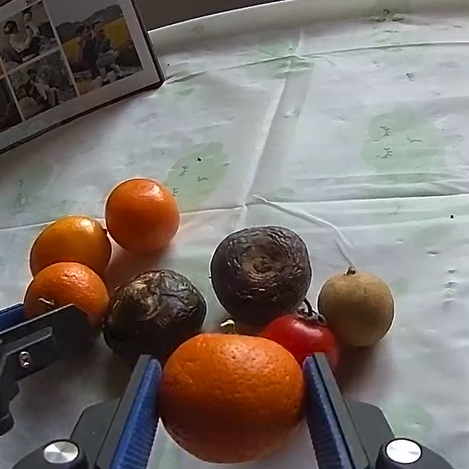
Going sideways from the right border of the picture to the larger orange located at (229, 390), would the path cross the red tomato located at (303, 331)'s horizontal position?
Yes
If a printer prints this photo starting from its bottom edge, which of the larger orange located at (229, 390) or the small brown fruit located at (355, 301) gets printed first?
The larger orange
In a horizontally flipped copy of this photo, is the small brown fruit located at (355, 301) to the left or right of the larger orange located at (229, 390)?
Left
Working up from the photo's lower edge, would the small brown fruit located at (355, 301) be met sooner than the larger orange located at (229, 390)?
No
